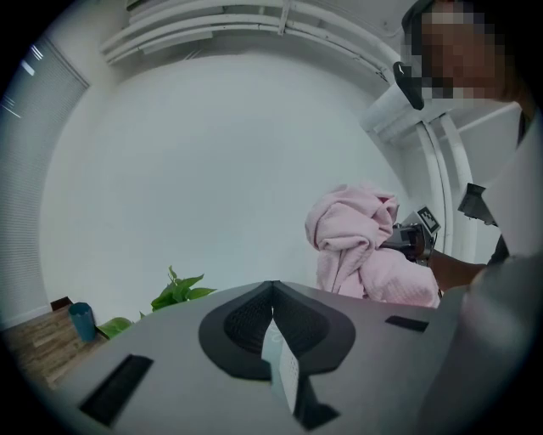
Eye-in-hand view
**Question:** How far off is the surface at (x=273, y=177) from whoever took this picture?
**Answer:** 23.2 inches or so.

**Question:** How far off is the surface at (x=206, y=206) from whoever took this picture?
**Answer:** 21.1 inches or so.

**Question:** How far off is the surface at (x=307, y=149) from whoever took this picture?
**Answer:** 24.7 inches or so.

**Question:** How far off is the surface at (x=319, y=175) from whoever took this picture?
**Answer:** 24.6 inches or so.

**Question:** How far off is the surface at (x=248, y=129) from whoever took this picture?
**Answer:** 23.2 inches or so.

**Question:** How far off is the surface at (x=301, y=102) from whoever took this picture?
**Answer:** 25.7 inches or so.

